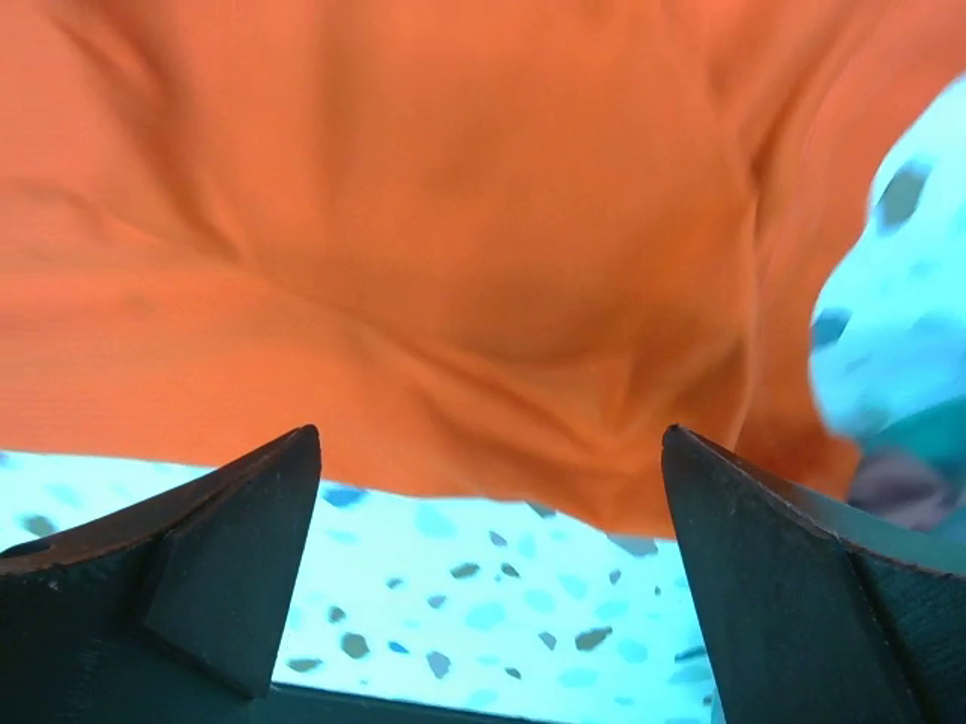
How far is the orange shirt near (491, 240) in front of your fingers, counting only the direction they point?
7.2 cm

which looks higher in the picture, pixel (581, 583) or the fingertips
the fingertips

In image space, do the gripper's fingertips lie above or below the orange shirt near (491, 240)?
below

